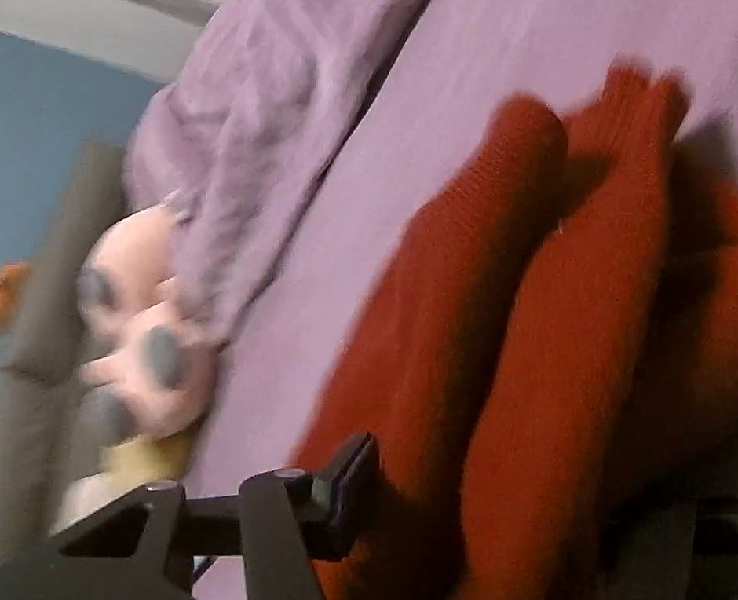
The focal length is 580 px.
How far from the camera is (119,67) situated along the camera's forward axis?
2.343m

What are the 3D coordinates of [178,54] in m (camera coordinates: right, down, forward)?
(-0.858, -1.051, 2.298)

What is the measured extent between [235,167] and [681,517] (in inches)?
30.29

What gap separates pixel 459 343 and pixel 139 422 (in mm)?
1076

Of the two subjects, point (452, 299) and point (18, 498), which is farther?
point (18, 498)

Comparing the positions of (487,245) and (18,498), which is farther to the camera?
(18,498)

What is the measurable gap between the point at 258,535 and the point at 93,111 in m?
2.564

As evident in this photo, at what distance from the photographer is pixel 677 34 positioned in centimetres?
19.0

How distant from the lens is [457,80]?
1.311 feet

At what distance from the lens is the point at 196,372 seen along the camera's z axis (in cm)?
101.1

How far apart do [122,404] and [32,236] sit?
4.054 feet

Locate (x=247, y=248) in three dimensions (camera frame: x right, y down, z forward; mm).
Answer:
(-180, -75, 849)

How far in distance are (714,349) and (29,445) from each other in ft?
5.244

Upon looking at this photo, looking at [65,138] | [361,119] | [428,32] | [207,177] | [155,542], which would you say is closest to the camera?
[155,542]

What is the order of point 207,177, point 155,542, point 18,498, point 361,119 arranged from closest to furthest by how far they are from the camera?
point 155,542
point 361,119
point 207,177
point 18,498

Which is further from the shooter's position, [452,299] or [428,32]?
[428,32]

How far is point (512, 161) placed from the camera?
0.374ft

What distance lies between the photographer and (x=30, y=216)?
1.916 meters

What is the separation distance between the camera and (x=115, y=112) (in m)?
2.255

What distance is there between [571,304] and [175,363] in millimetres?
960

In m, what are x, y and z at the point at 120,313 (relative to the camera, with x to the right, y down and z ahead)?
(-0.506, 0.025, 1.113)

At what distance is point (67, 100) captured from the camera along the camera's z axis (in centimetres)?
216.1

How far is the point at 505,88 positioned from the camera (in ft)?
1.058
